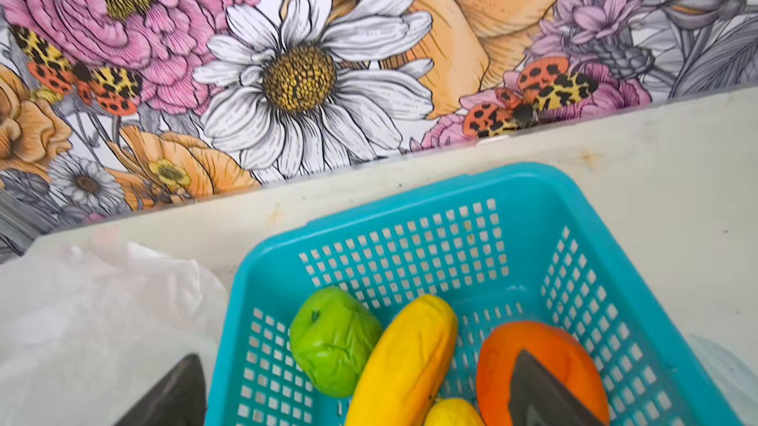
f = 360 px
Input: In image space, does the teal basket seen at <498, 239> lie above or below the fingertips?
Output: above
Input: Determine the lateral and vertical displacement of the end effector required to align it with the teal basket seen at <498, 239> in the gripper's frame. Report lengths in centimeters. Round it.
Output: right 12 centimeters and down 10 centimeters
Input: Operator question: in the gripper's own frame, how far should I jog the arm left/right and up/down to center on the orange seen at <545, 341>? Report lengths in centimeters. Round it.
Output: right 11 centimeters and down 10 centimeters
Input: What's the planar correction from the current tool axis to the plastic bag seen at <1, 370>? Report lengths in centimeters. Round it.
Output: left 20 centimeters and down 10 centimeters
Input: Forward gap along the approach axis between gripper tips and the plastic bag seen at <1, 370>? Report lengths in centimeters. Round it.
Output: about 8 centimeters
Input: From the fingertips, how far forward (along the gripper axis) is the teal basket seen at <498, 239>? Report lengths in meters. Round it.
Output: about 0.17 meters
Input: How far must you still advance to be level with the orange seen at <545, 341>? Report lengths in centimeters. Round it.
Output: about 9 centimeters
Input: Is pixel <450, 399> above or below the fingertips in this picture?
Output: below
